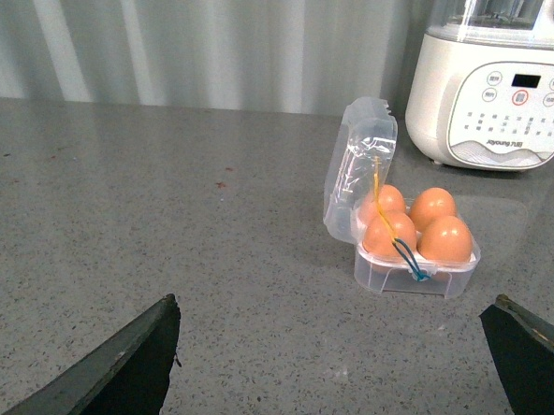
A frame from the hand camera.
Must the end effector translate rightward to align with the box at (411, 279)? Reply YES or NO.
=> YES
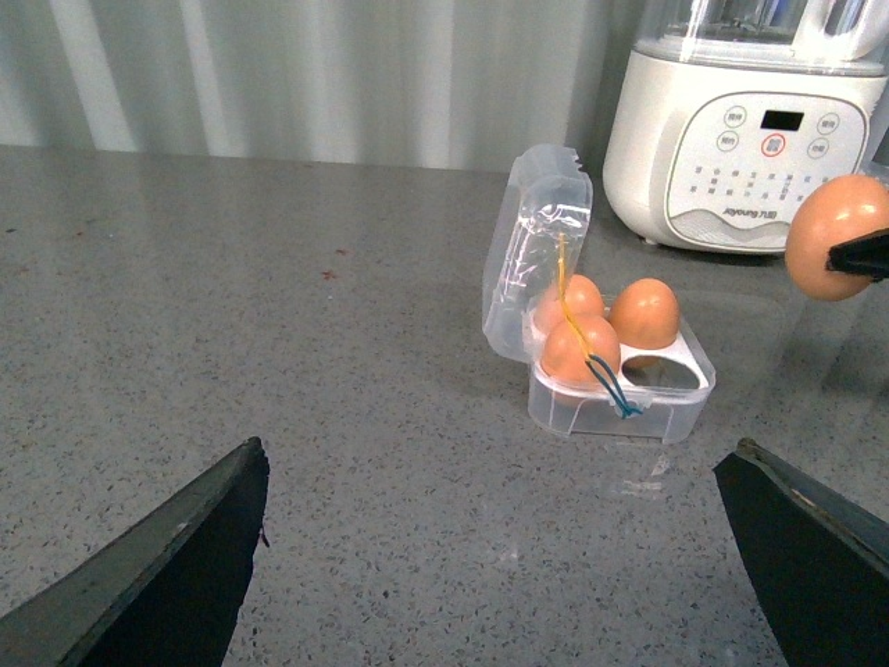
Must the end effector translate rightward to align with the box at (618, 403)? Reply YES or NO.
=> YES
